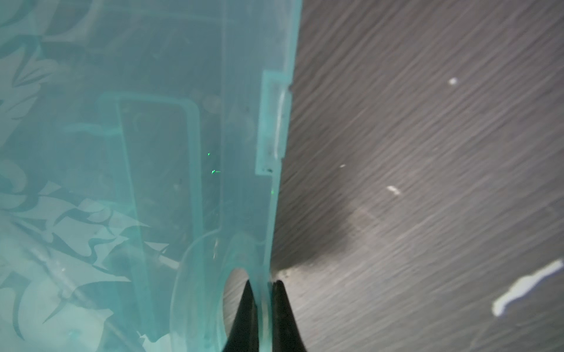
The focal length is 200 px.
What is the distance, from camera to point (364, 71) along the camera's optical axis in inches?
2.94

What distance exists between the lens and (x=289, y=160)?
88 millimetres

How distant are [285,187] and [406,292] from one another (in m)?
0.077

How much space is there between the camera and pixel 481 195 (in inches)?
3.12

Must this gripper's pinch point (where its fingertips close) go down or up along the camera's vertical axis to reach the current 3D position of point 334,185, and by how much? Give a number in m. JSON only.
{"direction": "up", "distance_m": 0.047}

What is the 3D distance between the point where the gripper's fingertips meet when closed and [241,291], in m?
0.023

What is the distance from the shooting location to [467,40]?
0.221ft

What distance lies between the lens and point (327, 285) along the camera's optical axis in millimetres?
103

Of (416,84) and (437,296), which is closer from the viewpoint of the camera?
(416,84)

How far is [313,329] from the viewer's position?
112 millimetres

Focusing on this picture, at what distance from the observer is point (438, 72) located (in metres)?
0.071

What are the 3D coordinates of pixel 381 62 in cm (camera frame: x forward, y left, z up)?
(7.3, -4.0, 4.0)

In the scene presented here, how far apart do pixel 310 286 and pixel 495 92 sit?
0.350ft

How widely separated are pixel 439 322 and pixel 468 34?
11.8 cm

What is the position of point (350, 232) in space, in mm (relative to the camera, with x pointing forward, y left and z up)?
(93, -37, -24)

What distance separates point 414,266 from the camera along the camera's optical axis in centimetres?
9.2

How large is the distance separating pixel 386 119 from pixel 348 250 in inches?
2.28

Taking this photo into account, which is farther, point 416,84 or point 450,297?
point 450,297

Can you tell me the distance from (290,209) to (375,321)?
7.3cm

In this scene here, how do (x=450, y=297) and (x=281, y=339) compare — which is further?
(x=450, y=297)

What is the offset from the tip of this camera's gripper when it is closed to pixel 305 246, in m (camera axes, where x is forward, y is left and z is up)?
(0.004, -0.016, 0.018)

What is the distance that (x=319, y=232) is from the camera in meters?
0.095

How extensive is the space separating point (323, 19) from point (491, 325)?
0.486ft

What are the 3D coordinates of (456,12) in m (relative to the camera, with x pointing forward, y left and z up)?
(0.066, -0.062, 0.052)
